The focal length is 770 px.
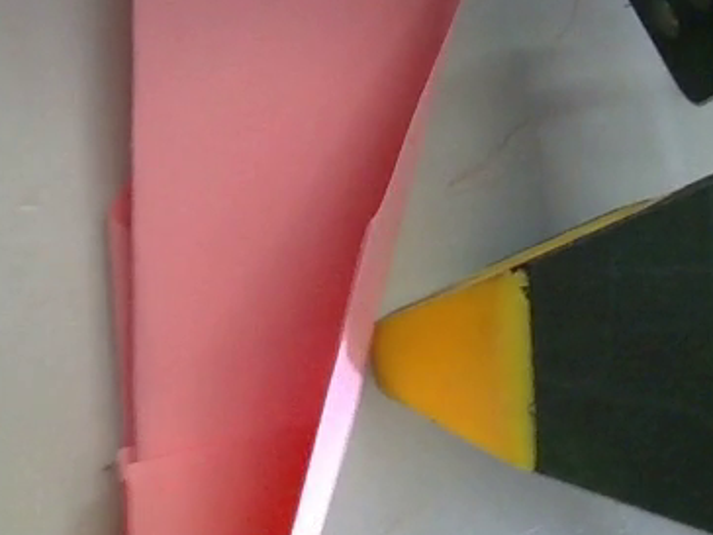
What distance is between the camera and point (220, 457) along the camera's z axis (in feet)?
0.467

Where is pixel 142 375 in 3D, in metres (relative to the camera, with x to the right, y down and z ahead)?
(-0.038, 0.019, 0.133)

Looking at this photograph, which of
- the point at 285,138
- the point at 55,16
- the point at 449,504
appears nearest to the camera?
the point at 55,16

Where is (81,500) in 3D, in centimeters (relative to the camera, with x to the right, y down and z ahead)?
(-4.6, 3.9, 12.5)

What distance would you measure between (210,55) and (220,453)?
75mm

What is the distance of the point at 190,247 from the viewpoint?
0.140 metres

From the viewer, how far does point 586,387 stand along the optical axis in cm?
13.1

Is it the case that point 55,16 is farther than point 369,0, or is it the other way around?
point 369,0

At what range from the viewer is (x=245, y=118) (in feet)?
0.490

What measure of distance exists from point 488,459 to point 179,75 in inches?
4.66

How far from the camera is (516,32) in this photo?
0.206 m

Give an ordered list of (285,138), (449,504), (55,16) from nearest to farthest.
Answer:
(55,16), (285,138), (449,504)

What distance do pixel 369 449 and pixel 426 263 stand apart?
45 mm

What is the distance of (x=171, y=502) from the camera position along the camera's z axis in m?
0.135

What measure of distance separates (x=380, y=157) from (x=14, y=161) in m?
0.079

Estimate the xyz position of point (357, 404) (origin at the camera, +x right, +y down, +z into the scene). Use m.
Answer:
(0.000, 0.030, 0.166)

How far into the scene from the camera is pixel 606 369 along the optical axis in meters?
0.130

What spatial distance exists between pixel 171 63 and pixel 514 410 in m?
0.086

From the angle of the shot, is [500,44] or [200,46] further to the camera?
[500,44]

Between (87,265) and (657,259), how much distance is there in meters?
0.094

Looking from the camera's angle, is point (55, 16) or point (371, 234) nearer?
point (55, 16)

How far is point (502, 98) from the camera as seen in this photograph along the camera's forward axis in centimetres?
20.1

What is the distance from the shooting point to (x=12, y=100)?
0.395ft
